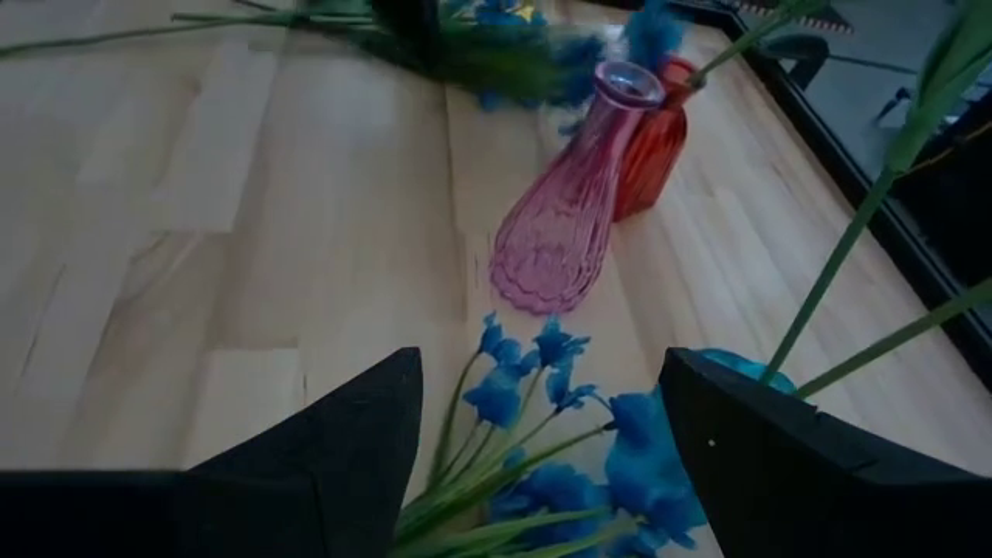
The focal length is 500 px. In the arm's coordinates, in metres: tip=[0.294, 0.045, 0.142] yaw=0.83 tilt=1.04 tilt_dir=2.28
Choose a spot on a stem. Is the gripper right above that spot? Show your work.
Stem: pixel (935, 316)
Going straight down, the gripper lands at: (459, 525)
Error right in the image: about 0.135 m
Error up in the image: about 0.036 m
Image right, in the arm's axes = (cos(yaw), sin(yaw)) = (cos(0.83), sin(0.83)) = (0.675, 0.738)
Image up, in the arm's axes = (-sin(yaw), cos(yaw)) = (-0.738, 0.675)
Move = error right * image right + error up * image up = 0.135 * (0.675, 0.738) + 0.036 * (-0.738, 0.675) = (0.065, 0.124) m
Target = tip + move = (0.294, 0.045) + (0.065, 0.124) = (0.359, 0.169) m
Distance to move = sqrt(0.065^2 + 0.124^2) = 0.140 m
Lined up (within 0.02 m)? 0.140 >= 0.02, so no
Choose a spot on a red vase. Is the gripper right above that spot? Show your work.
Red vase: pixel (653, 149)
Going straight down, the gripper lands at: (459, 525)
Error right in the image: about 0.114 m
Error up in the image: about 0.228 m
Image right, in the arm's axes = (cos(yaw), sin(yaw)) = (cos(0.83), sin(0.83)) = (0.675, 0.738)
Image up, in the arm's axes = (-sin(yaw), cos(yaw)) = (-0.738, 0.675)
Move = error right * image right + error up * image up = 0.114 * (0.675, 0.738) + 0.228 * (-0.738, 0.675) = (-0.091, 0.238) m
Target = tip + move = (0.294, 0.045) + (-0.091, 0.238) = (0.203, 0.283) m
Distance to move = sqrt((-0.091)^2 + 0.238^2) = 0.255 m
Lined up (within 0.02 m)? 0.255 >= 0.02, so no
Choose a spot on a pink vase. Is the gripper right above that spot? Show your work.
Pink vase: pixel (552, 237)
Going straight down, the gripper lands at: (459, 525)
Error right in the image: about 0.040 m
Error up in the image: about 0.140 m
Image right, in the arm's axes = (cos(yaw), sin(yaw)) = (cos(0.83), sin(0.83)) = (0.675, 0.738)
Image up, in the arm's axes = (-sin(yaw), cos(yaw)) = (-0.738, 0.675)
Move = error right * image right + error up * image up = 0.040 * (0.675, 0.738) + 0.140 * (-0.738, 0.675) = (-0.076, 0.124) m
Target = tip + move = (0.294, 0.045) + (-0.076, 0.124) = (0.218, 0.169) m
Distance to move = sqrt((-0.076)^2 + 0.124^2) = 0.145 m
Lined up (within 0.02 m)? 0.145 >= 0.02, so no
